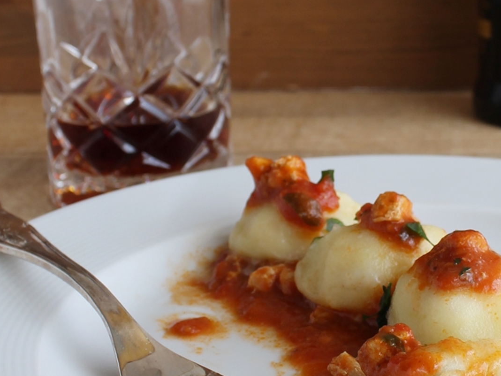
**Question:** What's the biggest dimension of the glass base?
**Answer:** 7.8 centimeters

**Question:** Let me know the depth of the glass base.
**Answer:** 68.6 centimeters

